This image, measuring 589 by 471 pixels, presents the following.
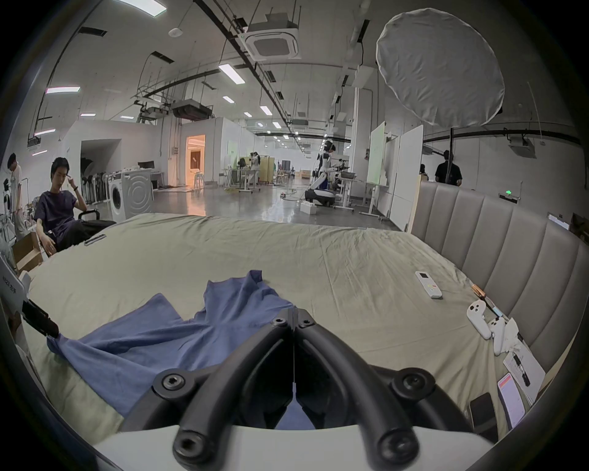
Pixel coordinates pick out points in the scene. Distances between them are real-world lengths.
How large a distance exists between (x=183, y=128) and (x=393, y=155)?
8.02 metres

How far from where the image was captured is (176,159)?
601.0cm

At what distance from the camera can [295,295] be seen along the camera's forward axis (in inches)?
16.42

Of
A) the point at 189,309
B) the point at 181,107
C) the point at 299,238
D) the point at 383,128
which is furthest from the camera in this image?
the point at 181,107

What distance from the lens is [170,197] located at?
446.8cm

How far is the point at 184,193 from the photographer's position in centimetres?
507.6

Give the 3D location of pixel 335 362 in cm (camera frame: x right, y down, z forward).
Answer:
(1.7, 5.2, 5.8)

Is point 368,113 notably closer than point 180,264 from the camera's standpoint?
No

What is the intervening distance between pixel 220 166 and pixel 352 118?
5.71 metres

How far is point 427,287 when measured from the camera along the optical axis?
430 mm

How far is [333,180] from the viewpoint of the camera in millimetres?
4306

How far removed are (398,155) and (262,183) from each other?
517.6cm

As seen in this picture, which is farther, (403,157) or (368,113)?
(368,113)

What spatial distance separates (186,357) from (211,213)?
324.7 centimetres

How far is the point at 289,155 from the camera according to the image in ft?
21.93

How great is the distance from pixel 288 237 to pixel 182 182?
7.79 meters

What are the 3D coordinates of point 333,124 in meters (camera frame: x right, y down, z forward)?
(1.609, -4.623, 6.147)

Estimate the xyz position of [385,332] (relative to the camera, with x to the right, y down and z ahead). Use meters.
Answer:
(0.194, 0.209, 0.305)

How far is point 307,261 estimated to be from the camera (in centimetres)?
58.2

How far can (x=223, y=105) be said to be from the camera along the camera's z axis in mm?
5744

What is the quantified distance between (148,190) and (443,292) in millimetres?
3330

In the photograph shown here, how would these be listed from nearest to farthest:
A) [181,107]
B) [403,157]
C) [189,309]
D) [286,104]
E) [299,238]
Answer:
[189,309] → [299,238] → [403,157] → [181,107] → [286,104]
